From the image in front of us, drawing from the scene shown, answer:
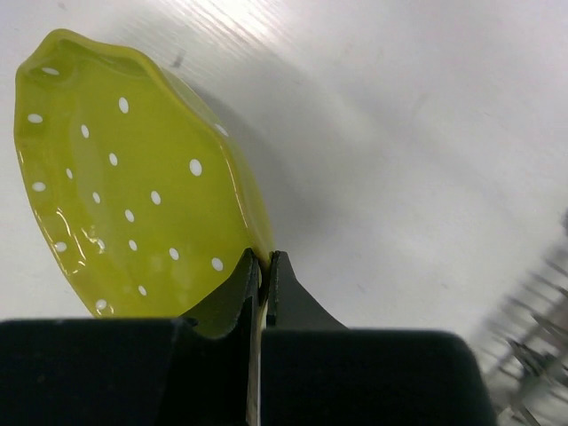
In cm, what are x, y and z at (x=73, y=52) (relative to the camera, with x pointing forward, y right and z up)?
(17.7, -10.8, 8.4)

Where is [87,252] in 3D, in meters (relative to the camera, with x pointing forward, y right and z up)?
(0.241, -0.136, -0.026)

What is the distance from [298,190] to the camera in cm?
26.0

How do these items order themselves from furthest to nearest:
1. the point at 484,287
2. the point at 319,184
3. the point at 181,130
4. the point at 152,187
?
the point at 484,287 → the point at 319,184 → the point at 152,187 → the point at 181,130

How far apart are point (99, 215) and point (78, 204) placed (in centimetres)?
2.0

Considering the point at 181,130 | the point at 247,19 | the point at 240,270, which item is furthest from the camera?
the point at 247,19

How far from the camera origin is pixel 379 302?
307 millimetres

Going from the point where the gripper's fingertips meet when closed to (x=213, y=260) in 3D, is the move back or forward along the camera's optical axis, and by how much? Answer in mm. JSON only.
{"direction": "forward", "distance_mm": 31}

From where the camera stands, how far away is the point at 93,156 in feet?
0.686

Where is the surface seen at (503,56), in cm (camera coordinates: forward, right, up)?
(23.6, 15.2, 10.9)

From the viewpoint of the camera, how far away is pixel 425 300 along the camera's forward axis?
0.311m

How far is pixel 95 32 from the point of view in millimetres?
210

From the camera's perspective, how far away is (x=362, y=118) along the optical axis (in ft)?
0.801

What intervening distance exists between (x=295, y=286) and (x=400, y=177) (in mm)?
190

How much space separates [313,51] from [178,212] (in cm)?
13.5

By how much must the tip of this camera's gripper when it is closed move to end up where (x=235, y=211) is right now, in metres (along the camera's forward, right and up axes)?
(0.010, -0.016, 0.019)

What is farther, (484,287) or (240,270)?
(484,287)

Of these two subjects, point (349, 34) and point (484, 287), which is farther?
point (484, 287)

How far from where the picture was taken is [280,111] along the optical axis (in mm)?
238

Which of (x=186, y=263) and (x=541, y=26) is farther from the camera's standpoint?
(x=541, y=26)

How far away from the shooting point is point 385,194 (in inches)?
10.56

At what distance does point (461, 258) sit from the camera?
0.297 meters

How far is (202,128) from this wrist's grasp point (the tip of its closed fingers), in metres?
0.064

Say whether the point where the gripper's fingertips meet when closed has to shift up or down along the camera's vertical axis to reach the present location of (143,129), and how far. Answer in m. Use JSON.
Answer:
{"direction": "up", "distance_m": 0.063}

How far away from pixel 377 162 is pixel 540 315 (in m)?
0.233
